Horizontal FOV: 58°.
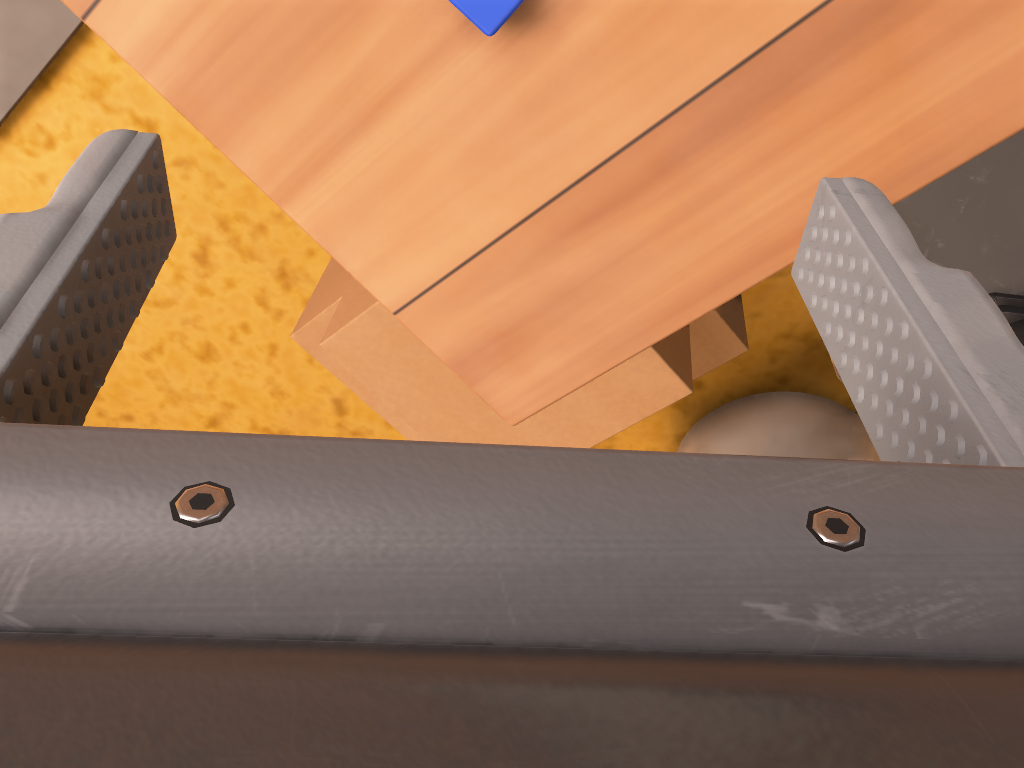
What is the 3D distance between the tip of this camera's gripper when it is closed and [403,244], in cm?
17.4

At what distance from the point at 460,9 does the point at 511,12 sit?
0.015 meters

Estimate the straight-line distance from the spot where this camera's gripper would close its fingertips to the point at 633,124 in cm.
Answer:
14.7

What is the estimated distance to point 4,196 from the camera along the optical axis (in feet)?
4.040

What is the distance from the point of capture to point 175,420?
4.774ft

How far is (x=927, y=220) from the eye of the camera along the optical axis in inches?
32.38

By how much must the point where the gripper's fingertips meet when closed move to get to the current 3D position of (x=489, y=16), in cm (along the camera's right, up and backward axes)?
(-0.3, 7.5, -10.4)

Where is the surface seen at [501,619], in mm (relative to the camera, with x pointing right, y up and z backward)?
(-1, -17, -65)

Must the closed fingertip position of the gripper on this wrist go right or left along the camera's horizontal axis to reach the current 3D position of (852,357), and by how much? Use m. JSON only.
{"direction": "right", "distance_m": 0.055}

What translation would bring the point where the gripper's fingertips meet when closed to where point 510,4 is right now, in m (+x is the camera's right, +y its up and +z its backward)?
(0.003, 0.077, -0.101)

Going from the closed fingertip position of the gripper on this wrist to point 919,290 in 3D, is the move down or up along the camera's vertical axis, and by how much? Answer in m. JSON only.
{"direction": "down", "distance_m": 0.018}

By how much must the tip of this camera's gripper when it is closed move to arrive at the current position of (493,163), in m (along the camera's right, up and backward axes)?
(-0.003, 0.042, -0.145)

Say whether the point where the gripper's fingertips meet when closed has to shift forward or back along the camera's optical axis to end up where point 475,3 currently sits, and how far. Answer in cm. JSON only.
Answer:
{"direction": "forward", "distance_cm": 10.2}

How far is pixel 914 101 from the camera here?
27.8 centimetres

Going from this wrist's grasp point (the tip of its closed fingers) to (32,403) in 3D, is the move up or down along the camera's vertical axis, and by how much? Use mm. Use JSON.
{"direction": "down", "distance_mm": 33}

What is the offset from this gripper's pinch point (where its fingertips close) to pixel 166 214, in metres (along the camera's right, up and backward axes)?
(-0.055, -0.003, 0.007)

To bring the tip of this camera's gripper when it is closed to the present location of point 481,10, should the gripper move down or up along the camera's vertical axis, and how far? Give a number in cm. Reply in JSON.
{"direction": "up", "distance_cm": 7.6}

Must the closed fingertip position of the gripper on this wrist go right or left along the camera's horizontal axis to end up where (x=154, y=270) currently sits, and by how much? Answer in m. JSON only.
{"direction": "left", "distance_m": 0.056}
